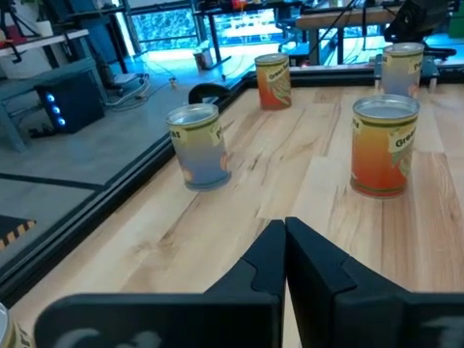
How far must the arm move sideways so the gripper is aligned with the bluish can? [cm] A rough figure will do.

8 cm left to line up with the bluish can.

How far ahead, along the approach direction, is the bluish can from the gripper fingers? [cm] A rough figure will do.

Close to 28 cm.

